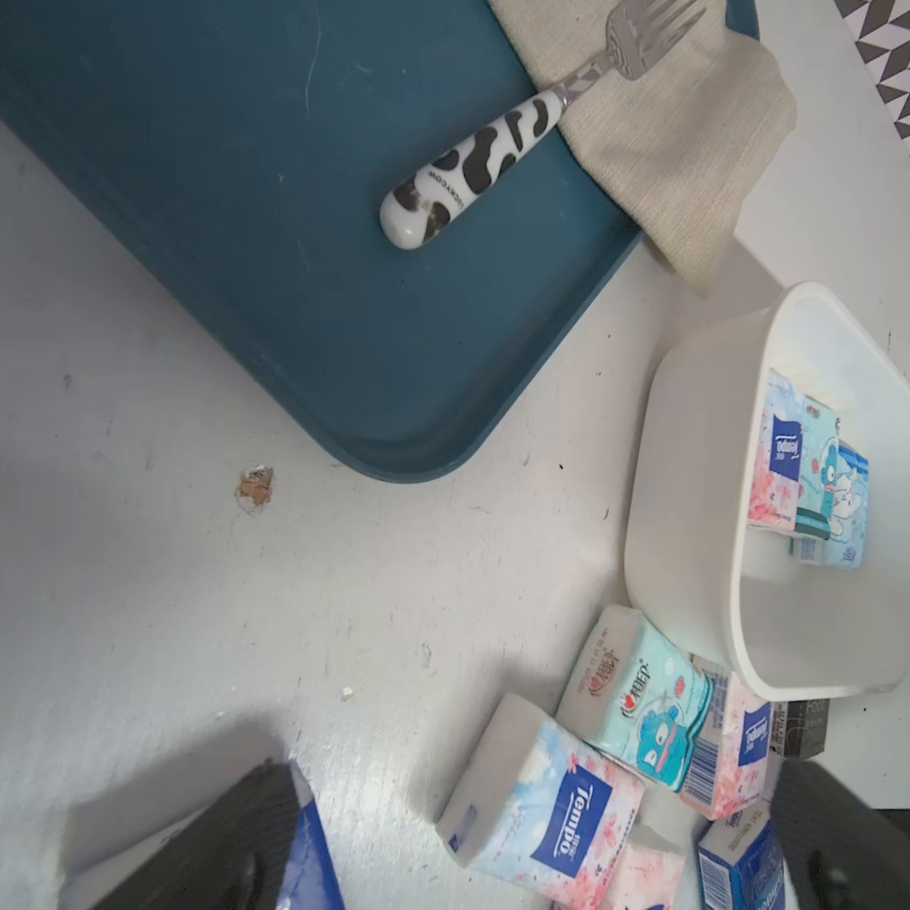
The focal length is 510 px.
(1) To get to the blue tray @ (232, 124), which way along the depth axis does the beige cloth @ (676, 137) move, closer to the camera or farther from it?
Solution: closer
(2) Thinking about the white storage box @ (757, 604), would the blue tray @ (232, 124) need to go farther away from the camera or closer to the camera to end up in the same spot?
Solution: farther
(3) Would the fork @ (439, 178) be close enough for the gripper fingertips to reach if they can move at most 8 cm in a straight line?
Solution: no
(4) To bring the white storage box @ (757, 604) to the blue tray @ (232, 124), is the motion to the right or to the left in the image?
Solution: left
